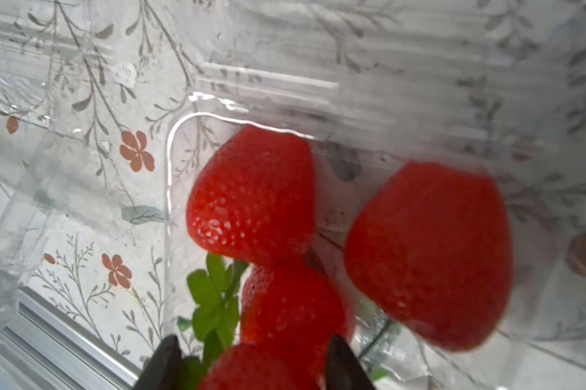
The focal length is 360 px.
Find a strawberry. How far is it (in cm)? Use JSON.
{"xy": [250, 213], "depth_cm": 10.1}
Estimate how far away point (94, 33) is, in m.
0.15
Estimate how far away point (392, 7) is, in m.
0.10
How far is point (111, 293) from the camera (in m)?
0.18
